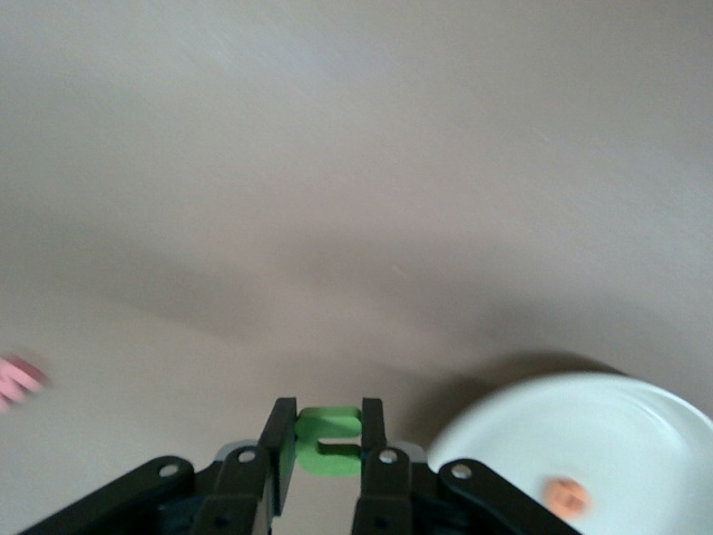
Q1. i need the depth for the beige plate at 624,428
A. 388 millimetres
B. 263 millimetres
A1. B.

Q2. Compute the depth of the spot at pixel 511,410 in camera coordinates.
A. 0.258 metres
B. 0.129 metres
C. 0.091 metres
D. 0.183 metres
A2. A.

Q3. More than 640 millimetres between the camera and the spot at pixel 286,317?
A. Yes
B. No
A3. B.

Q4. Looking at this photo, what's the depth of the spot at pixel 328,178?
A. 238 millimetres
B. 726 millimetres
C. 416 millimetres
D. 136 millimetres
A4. A.

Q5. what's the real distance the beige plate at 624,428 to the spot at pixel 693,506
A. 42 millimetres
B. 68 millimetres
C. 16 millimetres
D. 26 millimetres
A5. B.

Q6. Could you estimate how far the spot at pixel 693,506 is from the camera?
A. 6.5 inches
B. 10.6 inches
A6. B.

